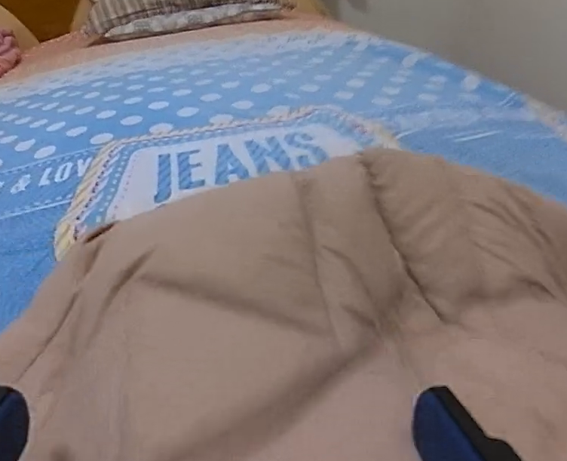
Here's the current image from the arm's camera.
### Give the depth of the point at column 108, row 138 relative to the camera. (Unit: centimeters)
Approximately 56.8 cm.

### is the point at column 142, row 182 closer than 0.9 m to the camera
yes

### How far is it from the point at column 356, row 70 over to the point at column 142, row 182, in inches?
Around 19.4 in, point to point.

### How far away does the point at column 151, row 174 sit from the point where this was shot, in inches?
Maybe 18.7 in.

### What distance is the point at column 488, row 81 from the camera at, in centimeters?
75.6 cm, roughly.

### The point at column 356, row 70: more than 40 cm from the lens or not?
yes

